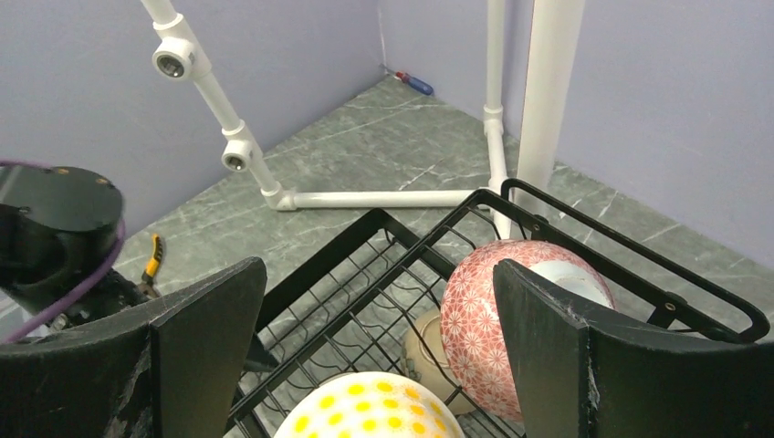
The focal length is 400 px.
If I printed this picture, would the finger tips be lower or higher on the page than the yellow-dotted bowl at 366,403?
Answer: higher
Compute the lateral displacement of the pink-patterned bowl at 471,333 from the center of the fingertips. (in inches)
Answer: right: 2.0
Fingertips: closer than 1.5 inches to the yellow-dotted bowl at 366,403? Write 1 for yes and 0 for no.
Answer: 0
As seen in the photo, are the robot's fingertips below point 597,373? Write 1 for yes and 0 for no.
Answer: 0
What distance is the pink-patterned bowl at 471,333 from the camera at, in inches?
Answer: 8.8
